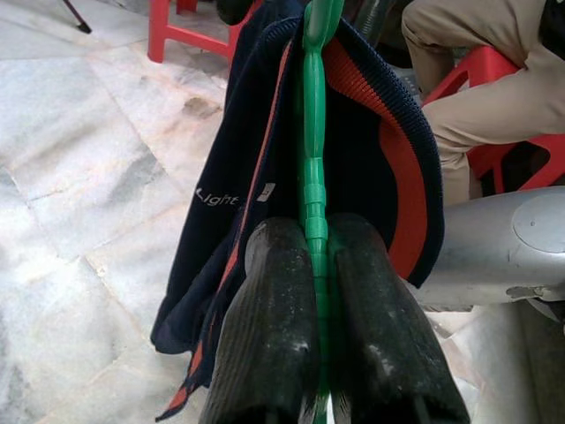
The distance from the camera to the surface at (33,18) exceeds that to the surface at (439,167) by 103.0 centimetres.
The range from the camera to the surface at (70,216) is 83.9 centimetres.
Of the surface at (18,140) and the surface at (66,396), the one sitting further away is the surface at (18,140).
From where the picture was taken, the surface at (109,162) is about 93.6 centimetres away.
From the viewpoint of this photo, the surface at (110,213) is 86.8 centimetres away.
